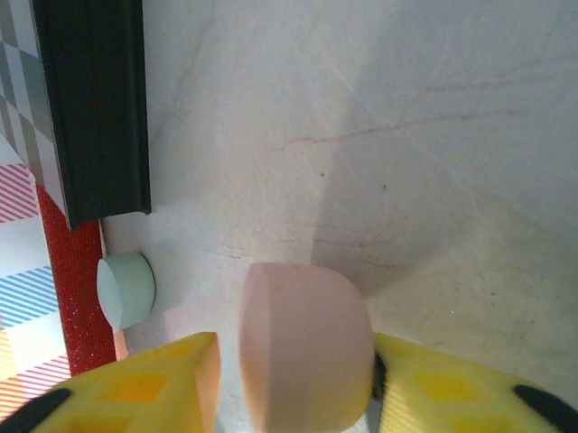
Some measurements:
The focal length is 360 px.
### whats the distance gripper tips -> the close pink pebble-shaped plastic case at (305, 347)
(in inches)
~0.9 inches.

